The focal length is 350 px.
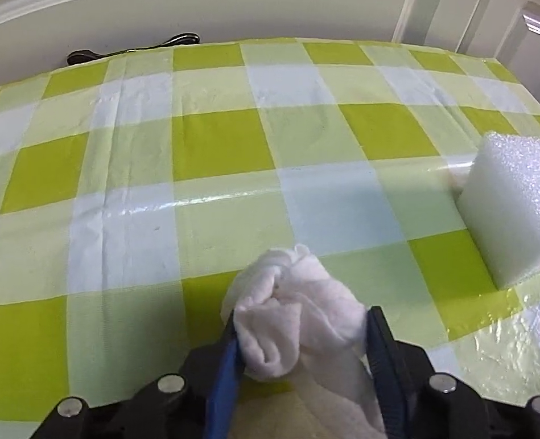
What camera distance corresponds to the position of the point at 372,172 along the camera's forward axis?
19.8 cm

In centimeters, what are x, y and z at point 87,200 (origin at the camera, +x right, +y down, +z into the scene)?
(-10.0, -1.1, 17.3)

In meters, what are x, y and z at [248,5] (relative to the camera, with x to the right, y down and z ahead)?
(-0.024, -0.194, 0.278)

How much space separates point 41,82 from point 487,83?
0.43 metres

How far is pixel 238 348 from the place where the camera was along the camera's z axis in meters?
0.10

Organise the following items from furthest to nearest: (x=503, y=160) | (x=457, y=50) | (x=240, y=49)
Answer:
(x=457, y=50) → (x=240, y=49) → (x=503, y=160)

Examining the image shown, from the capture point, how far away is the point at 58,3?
0.733 feet

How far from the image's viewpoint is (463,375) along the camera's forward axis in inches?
5.13

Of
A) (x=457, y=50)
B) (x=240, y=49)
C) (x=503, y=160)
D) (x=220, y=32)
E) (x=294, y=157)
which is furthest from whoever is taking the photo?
(x=457, y=50)

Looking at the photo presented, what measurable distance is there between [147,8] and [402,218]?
0.27m

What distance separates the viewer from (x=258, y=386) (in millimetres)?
127

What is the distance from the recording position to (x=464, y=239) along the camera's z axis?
17.5 centimetres

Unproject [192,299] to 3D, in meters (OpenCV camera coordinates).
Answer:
(-0.034, 0.034, 0.146)

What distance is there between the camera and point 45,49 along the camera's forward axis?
0.25 meters

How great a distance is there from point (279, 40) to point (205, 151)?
6.17 inches

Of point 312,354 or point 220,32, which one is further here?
point 220,32

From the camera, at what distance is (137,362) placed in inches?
5.05

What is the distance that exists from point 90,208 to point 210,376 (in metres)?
0.13

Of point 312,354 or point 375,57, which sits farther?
point 375,57

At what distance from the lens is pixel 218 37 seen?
0.30 metres

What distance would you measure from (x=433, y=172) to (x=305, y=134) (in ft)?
0.28

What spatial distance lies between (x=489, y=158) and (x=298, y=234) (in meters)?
0.11

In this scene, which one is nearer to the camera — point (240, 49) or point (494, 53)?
point (240, 49)
